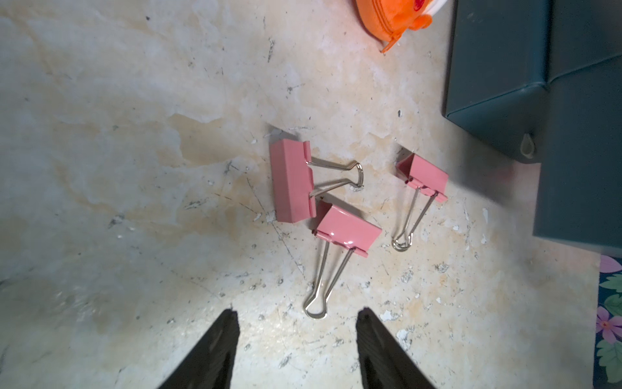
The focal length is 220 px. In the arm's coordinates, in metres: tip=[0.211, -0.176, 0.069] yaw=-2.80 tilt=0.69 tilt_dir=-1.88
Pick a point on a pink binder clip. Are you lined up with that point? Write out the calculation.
Pink binder clip: pixel (290, 153)
Where the gripper would land if it went straight down: (262, 279)
Offset right in the image ≈ 0.012 m
Offset up in the image ≈ 0.079 m
Image right, in the arm's axes = (cos(yaw), sin(yaw)) = (cos(-2.80), sin(-2.80)) = (-0.942, -0.335)
Image up, in the arm's axes = (-sin(yaw), cos(yaw)) = (0.335, -0.942)
Move = offset right * image right + offset up * image up = 0.012 * (-0.942, -0.335) + 0.079 * (0.335, -0.942) = (0.015, -0.078) m
Target = tip + move = (0.211, -0.176) + (0.015, -0.078) = (0.226, -0.254) m
Distance to move = sqrt(0.015^2 + (-0.078)^2) = 0.079 m
Lined up (within 0.02 m)? 0.079 >= 0.02, so no
